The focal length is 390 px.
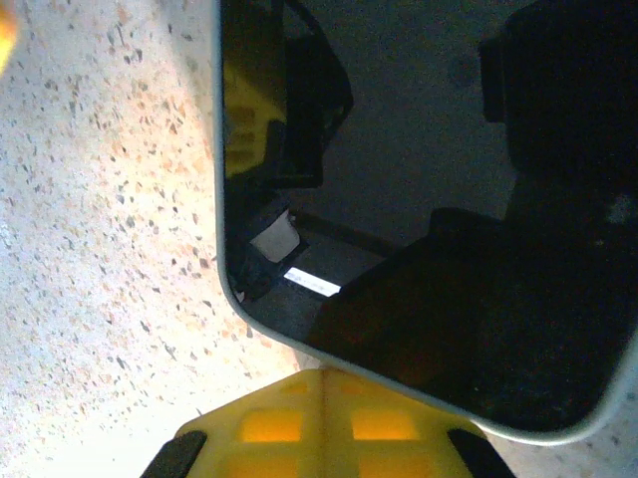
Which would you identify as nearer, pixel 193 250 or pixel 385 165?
pixel 385 165

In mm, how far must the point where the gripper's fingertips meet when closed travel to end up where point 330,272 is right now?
32

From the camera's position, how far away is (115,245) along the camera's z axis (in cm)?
12.0

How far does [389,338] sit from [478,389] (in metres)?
0.017

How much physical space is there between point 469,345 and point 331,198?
0.036m

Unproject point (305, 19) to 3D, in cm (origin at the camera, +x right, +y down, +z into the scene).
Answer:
(-0.3, -3.8, 6.6)

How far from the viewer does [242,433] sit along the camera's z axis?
0.067m

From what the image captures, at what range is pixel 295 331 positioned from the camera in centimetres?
8.2

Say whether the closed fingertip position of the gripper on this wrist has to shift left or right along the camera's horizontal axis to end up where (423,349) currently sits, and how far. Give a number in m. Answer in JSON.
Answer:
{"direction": "right", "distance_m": 0.017}

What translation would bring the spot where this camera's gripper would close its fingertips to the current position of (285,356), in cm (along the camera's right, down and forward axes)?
(-1.0, -0.6, 0.4)

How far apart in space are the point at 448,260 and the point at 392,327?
17 mm

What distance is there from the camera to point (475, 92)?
58mm

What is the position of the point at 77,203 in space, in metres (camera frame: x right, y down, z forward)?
(-0.077, -0.013, 0.123)

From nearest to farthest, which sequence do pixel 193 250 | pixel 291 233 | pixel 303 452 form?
pixel 303 452 < pixel 291 233 < pixel 193 250

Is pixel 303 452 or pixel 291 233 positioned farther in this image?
pixel 291 233

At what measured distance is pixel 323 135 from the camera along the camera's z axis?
0.235ft

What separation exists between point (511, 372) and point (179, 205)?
8.3cm

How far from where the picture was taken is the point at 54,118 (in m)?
0.116

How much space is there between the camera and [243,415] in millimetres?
70

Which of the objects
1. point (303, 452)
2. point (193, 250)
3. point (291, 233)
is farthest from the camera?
point (193, 250)

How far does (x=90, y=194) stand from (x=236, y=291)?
0.066 metres

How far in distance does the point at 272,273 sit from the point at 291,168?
23 millimetres

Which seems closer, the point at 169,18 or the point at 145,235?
the point at 169,18

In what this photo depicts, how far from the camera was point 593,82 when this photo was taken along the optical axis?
0.050 metres

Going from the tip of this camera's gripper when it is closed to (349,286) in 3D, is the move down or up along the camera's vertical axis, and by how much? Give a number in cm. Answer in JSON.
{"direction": "up", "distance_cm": 2.6}

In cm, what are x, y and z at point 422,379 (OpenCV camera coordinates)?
(1.8, 2.5, 7.0)

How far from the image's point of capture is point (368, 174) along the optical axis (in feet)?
0.230
